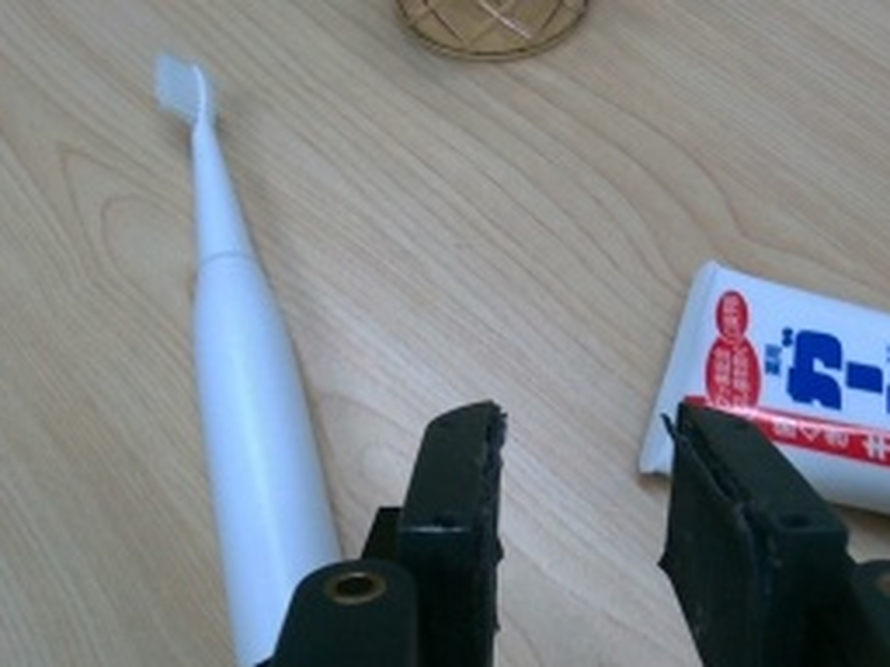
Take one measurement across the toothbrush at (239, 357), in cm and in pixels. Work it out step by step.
True size ≈ 2.2 cm
Edge pixels: (197, 363), (289, 350)
Apparent size = sqrt((289 - 197)^2 + (363 - 350)^2) = 93 px
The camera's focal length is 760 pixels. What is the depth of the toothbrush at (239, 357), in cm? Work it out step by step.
Distance = focal length * true size / apparent size = 760 * 2.2 / 93 = 18.0 cm
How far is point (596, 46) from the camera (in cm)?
25.2
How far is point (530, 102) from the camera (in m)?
0.242
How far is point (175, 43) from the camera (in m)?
0.258
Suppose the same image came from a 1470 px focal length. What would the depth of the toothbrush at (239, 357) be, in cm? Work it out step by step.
Distance = focal length * true size / apparent size = 1470 * 2.2 / 93 = 34.8 cm
